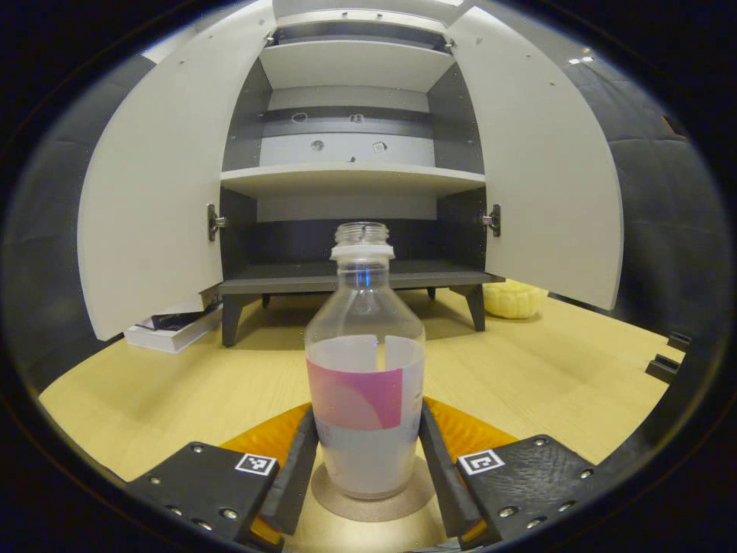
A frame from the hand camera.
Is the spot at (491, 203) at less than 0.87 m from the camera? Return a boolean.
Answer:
true
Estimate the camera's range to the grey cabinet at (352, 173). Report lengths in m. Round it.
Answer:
About 0.37 m.
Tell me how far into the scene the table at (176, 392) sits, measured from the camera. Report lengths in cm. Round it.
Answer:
It's roughly 23 cm from the lens.
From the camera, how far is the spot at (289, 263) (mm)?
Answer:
I'd estimate 553 mm.
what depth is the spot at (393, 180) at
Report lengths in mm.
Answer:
428 mm from the camera.
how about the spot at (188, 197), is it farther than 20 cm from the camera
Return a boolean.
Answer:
true
